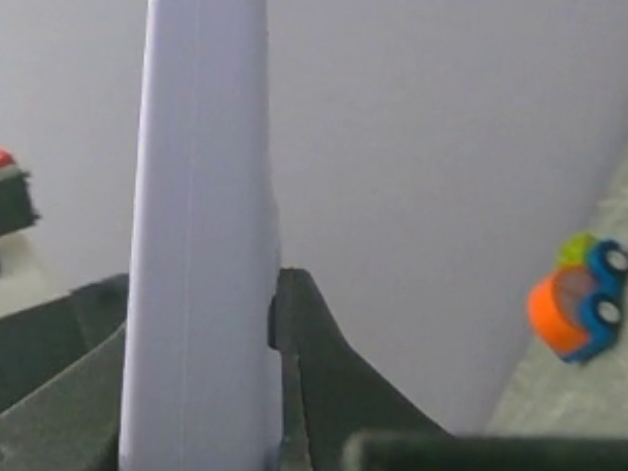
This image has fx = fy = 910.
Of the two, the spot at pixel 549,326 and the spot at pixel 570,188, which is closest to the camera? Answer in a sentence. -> Between the spot at pixel 549,326 and the spot at pixel 570,188, the one that comes first in depth is the spot at pixel 549,326.
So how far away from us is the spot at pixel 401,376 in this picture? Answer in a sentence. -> The spot at pixel 401,376 appears at a camera distance of 33 inches.
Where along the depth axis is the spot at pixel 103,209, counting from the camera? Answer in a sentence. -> The scene depth at the spot at pixel 103,209 is 32 inches.
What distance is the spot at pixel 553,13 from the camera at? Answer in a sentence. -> The spot at pixel 553,13 has a depth from the camera of 33 inches.
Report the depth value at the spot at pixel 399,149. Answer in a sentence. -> In this image, the depth of the spot at pixel 399,149 is roughly 33 inches.
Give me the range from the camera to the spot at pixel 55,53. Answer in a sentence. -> The distance from the camera to the spot at pixel 55,53 comes out to 31 inches.
